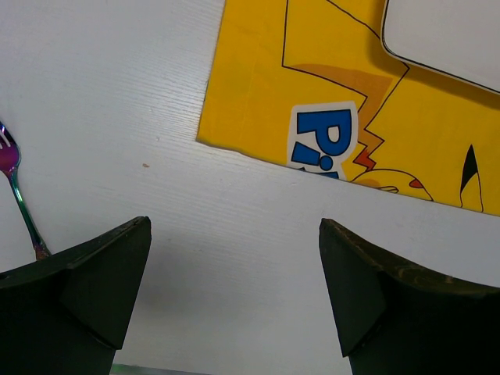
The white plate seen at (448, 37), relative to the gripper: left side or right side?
Right, I think.

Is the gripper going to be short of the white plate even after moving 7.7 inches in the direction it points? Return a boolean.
true

